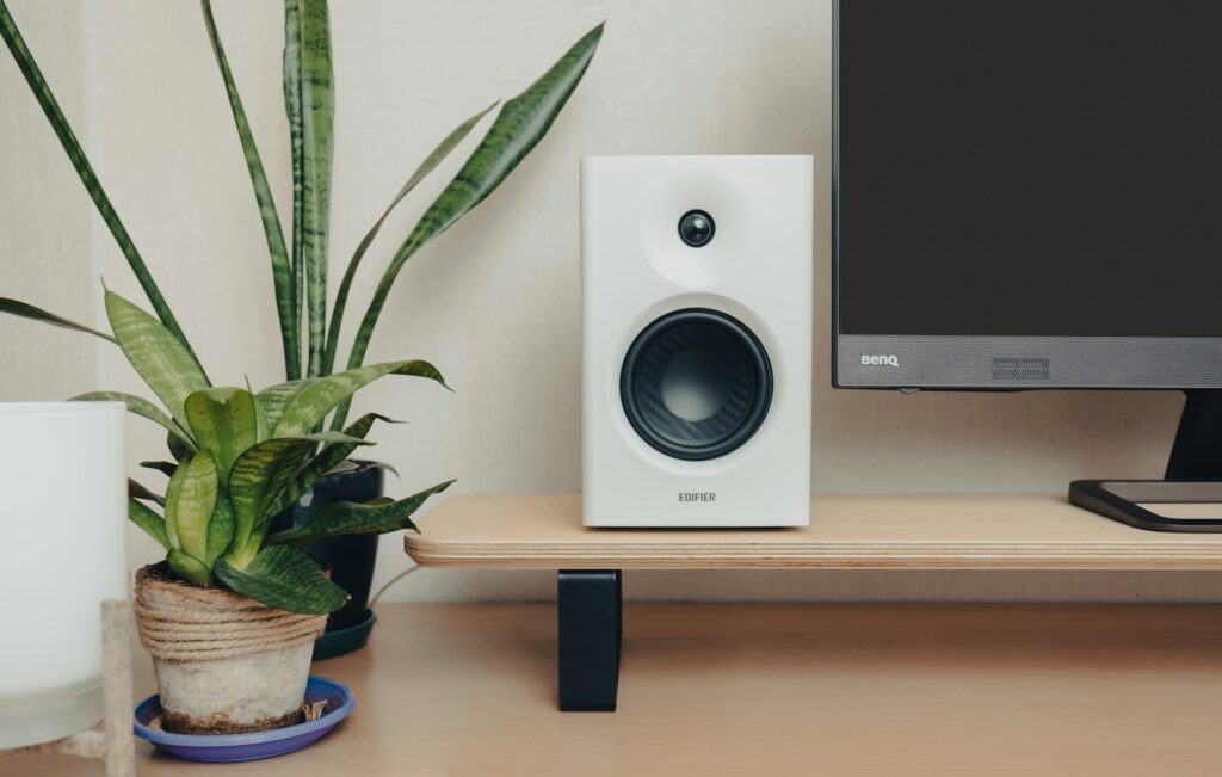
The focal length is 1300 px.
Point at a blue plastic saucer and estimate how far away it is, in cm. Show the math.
Position in the image: (251, 740)
Edges: (139, 735), (351, 711)
Size in pixels = √((351 - 139)² + (735 - 711)²) = 213 px
True size ≈ 11.7 cm
Depth = focal length × true size / size in pixels = 1300 × 11.7 / 213 = 71.4 cm
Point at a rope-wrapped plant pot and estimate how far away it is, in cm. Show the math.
Position in the image: (221, 657)
Edges: (136, 603), (300, 703)
Size in pixels = √((300 - 136)² + (703 - 603)²) = 192 px
True size ≈ 10.3 cm
Depth = focal length × true size / size in pixels = 1300 × 10.3 / 192 = 69.7 cm
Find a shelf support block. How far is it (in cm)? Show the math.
Position in the image: (590, 637)
Edges: (588, 711), (591, 569)
Size in pixels = √((591 - 588)² + (711 - 569)²) = 142 px
True size ≈ 8.5 cm
Depth = focal length × true size / size in pixels = 1300 × 8.5 / 142 = 77.8 cm
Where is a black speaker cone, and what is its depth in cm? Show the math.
Position in the image: (696, 383)
Edges: (623, 404), (771, 365)
Size in pixels = √((771 - 623)² + (404 - 365)²) = 153 px
True size ≈ 9.5 cm
Depth = focal length × true size / size in pixels = 1300 × 9.5 / 153 = 80.7 cm
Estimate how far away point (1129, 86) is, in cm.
88.1
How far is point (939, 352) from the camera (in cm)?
88.1
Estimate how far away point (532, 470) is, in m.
1.030
